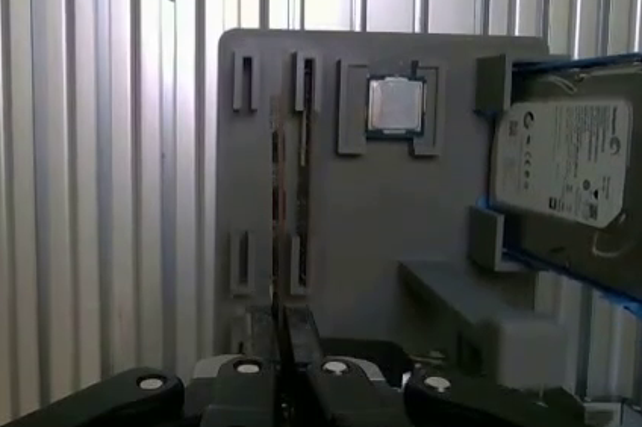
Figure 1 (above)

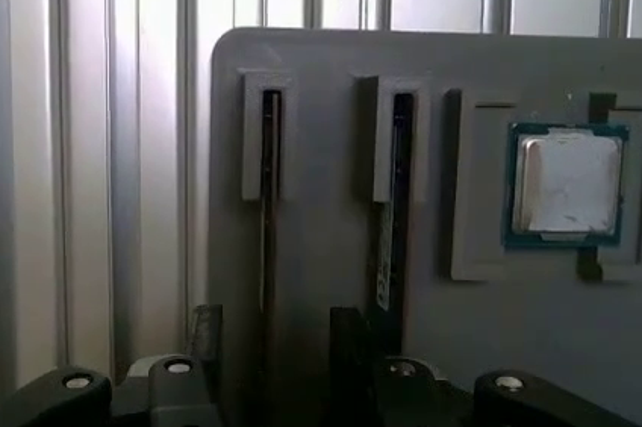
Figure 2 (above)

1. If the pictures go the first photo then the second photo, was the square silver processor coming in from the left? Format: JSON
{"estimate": "yes"}
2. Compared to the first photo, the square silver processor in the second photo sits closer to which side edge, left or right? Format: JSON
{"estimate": "right"}
